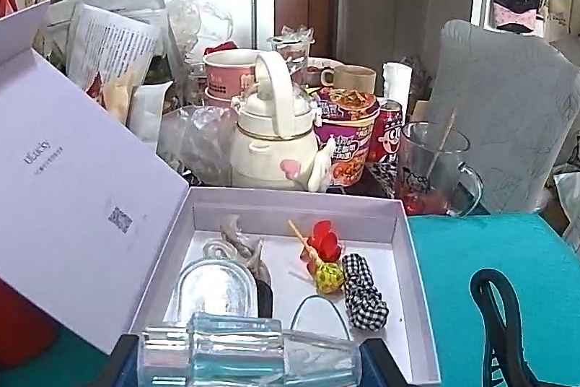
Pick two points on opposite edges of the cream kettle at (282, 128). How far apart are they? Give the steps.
Actual span ≈ 12.8 cm
Endpoints: (281, 188), (285, 63)
Span in pixels = √((285 - 281)² + (188 - 63)²) = 125 px
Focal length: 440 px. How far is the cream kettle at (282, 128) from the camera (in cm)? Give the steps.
Depth = focal length · actual span / span in pixels = 440 · 12.8 / 125 = 45.1 cm
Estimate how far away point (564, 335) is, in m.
0.343
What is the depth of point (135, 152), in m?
0.415
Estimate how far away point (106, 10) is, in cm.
53.3
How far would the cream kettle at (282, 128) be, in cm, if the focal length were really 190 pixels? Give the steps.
Depth = focal length · actual span / span in pixels = 190 · 12.8 / 125 = 19.5 cm
